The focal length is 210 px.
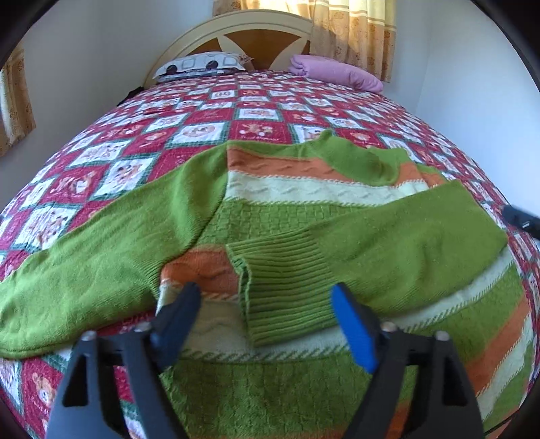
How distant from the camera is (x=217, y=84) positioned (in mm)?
671

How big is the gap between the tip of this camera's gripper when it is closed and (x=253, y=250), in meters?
0.023

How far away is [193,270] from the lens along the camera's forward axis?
0.395 feet

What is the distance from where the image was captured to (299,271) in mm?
134

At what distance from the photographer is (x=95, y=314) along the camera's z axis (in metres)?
0.095

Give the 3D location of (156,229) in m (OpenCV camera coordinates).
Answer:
(-0.086, 0.000, 0.151)

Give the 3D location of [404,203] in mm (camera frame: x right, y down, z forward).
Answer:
(149, -28, 181)

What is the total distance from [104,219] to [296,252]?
18.5 cm

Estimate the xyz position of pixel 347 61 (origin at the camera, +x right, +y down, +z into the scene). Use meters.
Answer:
(0.665, -1.331, 1.123)

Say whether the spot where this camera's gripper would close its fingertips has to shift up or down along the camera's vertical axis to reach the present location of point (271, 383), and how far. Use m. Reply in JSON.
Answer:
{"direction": "down", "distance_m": 0.046}

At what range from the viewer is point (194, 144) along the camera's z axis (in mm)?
263

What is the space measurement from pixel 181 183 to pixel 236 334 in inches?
5.65

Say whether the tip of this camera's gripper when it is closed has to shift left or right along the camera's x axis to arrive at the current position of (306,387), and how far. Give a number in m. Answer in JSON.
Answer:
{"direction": "right", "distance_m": 0.023}

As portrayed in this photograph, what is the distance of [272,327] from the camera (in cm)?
10.7

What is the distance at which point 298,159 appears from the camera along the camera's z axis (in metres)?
0.235

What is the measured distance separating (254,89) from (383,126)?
1.415 ft

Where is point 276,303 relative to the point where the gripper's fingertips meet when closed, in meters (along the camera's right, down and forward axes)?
(0.008, 0.009, -0.013)

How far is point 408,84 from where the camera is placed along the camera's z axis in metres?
1.244

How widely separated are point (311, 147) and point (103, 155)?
1.153 ft

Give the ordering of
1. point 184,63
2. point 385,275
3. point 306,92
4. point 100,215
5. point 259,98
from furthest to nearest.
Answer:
point 184,63 > point 306,92 > point 259,98 > point 100,215 > point 385,275

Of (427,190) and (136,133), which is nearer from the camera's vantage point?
(427,190)

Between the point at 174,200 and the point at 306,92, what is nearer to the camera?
the point at 174,200

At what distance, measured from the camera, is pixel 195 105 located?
0.466 meters

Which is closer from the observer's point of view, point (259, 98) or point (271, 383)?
point (271, 383)

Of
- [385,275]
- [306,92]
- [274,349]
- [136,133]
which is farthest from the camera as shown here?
[306,92]

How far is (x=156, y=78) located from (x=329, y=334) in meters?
1.532

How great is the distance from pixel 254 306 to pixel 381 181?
0.694ft
